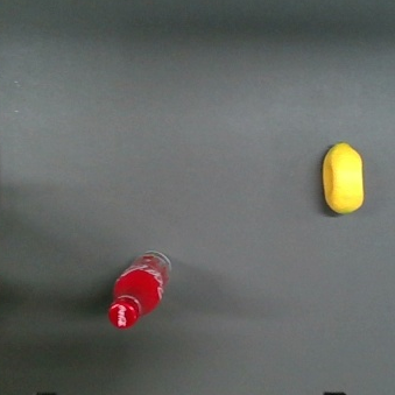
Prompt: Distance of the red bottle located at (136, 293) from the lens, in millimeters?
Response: I'd say 458 millimeters.

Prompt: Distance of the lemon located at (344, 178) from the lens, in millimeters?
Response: I'd say 534 millimeters.

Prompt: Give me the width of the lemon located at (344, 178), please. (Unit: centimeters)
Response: I'd put it at 5.4 centimeters.

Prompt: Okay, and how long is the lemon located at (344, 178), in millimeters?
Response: I'd say 88 millimeters.

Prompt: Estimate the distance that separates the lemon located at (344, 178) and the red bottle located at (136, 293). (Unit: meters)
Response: About 0.277 meters.

